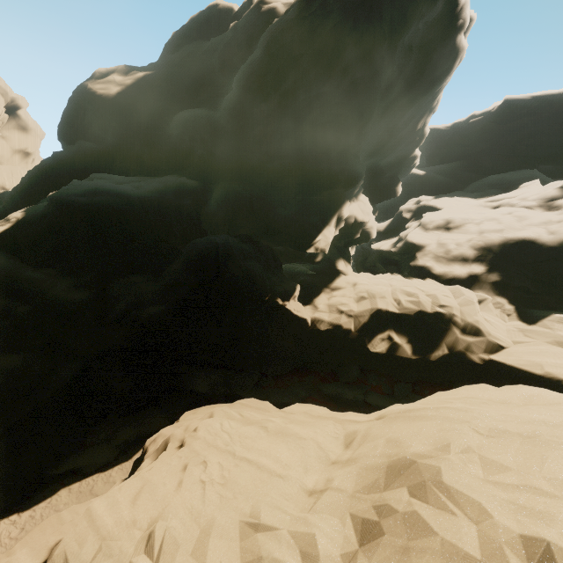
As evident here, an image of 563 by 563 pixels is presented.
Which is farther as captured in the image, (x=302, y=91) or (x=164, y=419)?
(x=302, y=91)

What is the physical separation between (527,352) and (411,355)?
251 inches

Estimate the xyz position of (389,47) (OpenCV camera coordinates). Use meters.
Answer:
(8.46, -18.40, 22.09)

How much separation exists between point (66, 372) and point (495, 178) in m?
49.7

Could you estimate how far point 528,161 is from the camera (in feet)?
140

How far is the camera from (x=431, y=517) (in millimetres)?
4172

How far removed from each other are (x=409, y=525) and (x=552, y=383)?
16225mm

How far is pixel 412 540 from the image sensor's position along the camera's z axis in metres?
4.06

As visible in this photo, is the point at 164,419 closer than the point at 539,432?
No

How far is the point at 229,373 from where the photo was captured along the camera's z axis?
802 inches

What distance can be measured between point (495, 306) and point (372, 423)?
19.1 metres

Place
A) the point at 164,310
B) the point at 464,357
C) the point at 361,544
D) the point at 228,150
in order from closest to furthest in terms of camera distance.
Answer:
1. the point at 361,544
2. the point at 164,310
3. the point at 464,357
4. the point at 228,150

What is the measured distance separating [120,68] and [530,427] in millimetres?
43299

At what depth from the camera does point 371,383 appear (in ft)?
62.9

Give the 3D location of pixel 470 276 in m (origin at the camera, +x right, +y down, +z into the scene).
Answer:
(14.97, -0.38, 22.33)

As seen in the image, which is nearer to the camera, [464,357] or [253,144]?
[464,357]

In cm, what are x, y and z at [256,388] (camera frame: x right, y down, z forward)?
(-176, 751, 1978)

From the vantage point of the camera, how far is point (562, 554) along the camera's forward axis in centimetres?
332

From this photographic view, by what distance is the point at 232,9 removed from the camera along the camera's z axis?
35.3 m

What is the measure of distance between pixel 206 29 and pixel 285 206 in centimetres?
3189

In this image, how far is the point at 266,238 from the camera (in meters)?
21.2

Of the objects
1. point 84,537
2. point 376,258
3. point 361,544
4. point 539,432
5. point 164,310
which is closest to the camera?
point 361,544

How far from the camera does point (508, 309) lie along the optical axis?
2003 cm
